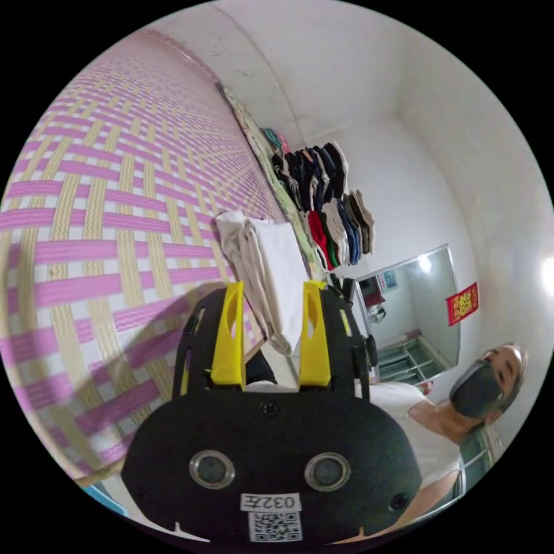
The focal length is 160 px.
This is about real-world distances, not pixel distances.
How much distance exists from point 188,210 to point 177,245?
0.196 feet

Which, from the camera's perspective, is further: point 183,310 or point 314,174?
point 314,174

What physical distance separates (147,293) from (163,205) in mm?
100

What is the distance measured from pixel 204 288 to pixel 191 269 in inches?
0.95

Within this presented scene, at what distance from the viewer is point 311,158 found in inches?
31.19

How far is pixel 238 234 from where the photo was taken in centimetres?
21.1

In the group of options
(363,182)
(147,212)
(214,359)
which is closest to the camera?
(214,359)

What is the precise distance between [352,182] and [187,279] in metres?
1.983

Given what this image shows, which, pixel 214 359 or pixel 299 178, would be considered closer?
pixel 214 359

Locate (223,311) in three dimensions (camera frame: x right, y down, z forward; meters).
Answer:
(-0.032, 0.017, 0.091)

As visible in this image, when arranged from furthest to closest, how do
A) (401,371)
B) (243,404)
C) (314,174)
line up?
1. (401,371)
2. (314,174)
3. (243,404)

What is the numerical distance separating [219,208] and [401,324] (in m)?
3.798

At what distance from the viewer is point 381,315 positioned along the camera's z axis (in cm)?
281.4

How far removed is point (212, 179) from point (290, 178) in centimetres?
71.2

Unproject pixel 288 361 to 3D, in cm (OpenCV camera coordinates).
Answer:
(12.0, 90.0, 173.6)

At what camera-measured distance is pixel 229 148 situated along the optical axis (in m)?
0.412

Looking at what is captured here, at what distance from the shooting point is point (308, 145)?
1628 millimetres

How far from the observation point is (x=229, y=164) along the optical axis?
0.356 m

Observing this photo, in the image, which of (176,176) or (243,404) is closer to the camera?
(243,404)

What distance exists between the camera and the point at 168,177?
5.89 inches

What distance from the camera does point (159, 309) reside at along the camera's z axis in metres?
0.108

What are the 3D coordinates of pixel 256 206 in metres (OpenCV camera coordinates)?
(-0.061, -0.214, 0.425)

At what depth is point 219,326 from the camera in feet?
0.268
